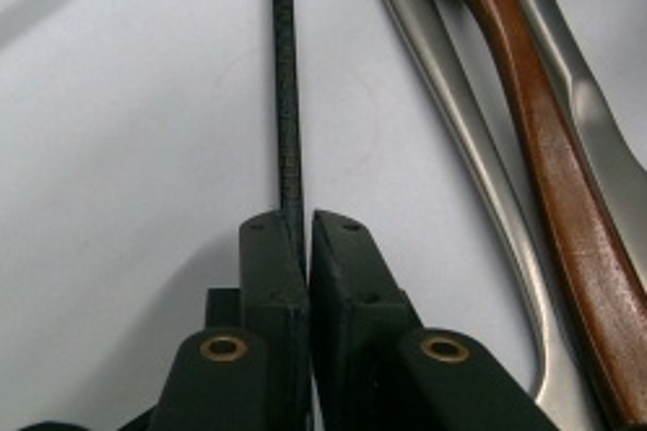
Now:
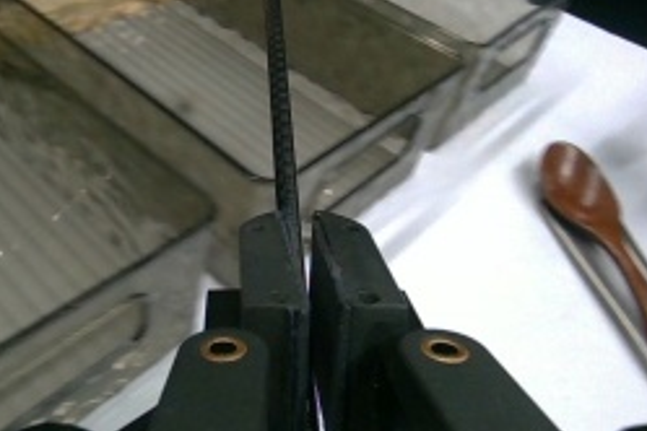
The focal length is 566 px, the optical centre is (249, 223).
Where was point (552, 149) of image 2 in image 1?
out of view
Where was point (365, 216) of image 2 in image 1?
out of view
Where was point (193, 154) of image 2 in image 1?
out of view
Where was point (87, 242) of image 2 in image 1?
out of view
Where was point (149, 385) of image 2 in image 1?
out of view
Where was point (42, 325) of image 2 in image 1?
out of view
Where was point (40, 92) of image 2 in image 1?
out of view
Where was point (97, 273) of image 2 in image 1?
out of view
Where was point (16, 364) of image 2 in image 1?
out of view
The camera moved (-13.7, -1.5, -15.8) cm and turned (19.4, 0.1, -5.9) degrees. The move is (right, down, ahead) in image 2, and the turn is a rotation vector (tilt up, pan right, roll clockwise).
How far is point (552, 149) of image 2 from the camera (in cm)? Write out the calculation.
Match in image 1: out of view, so can't triangulate
Depth ≈ 33.9 cm
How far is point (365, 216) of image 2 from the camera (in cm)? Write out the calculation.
Match in image 1: out of view, so can't triangulate
Depth ≈ 31.1 cm
